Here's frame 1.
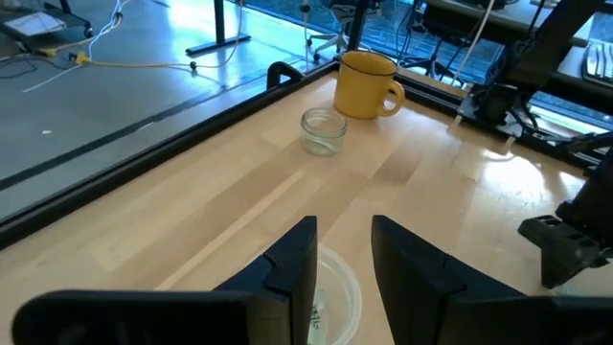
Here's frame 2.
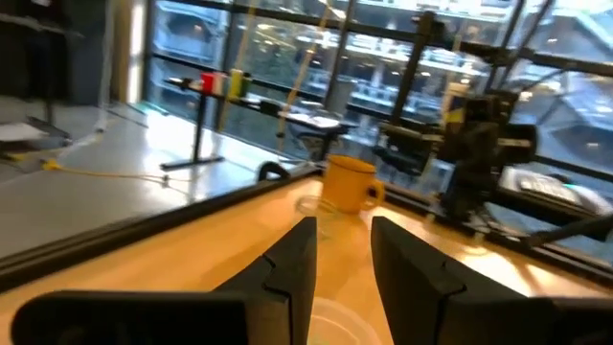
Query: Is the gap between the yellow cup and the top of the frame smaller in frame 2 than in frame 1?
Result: no
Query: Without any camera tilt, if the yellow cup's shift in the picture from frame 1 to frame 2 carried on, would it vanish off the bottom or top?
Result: bottom
